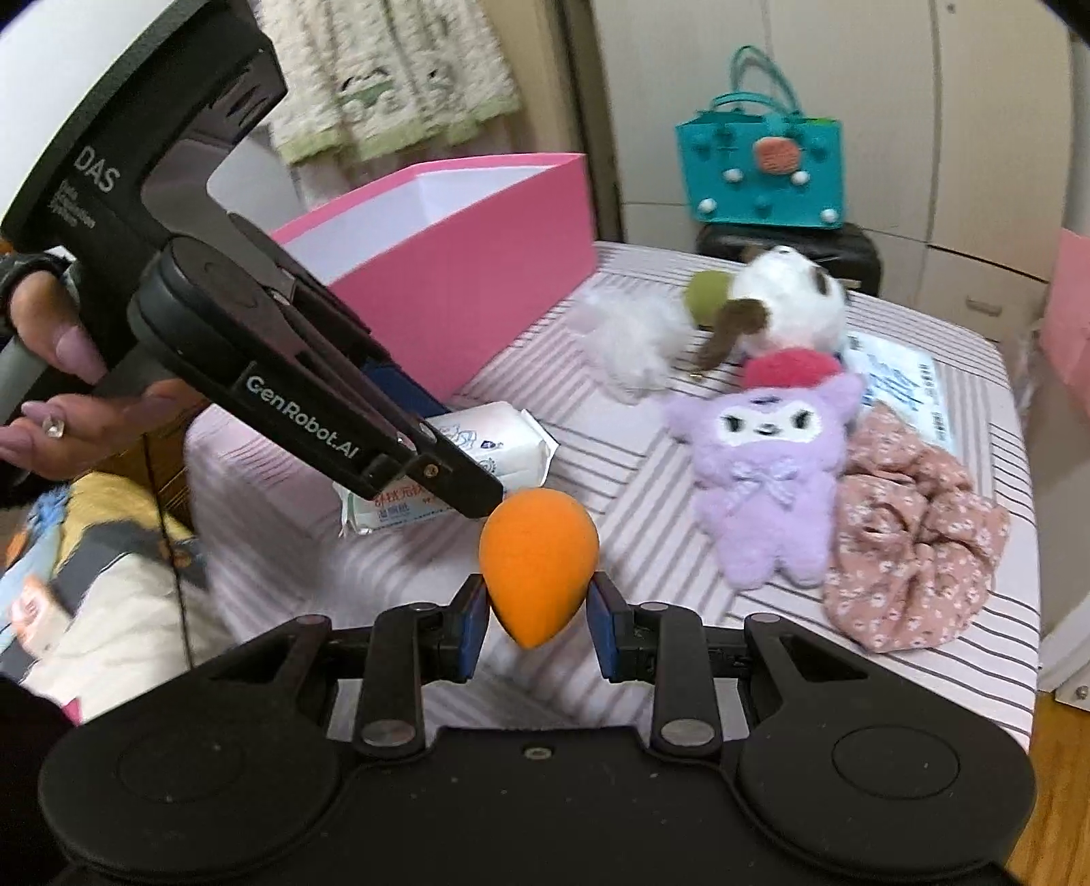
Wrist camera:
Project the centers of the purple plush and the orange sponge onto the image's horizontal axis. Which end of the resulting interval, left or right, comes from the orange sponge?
left
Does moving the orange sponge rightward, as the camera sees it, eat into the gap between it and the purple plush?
yes
